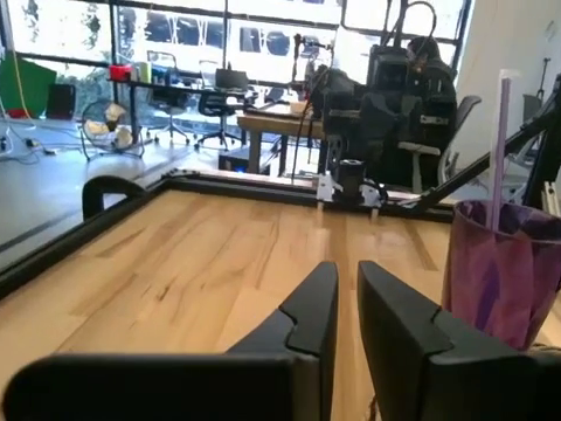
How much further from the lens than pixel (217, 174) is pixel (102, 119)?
379.3 cm
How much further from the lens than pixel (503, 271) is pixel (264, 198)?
53.7 cm
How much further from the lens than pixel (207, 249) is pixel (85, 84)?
410.4 cm
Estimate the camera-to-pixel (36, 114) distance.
452.4 cm
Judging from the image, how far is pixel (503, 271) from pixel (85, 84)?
526.4 cm
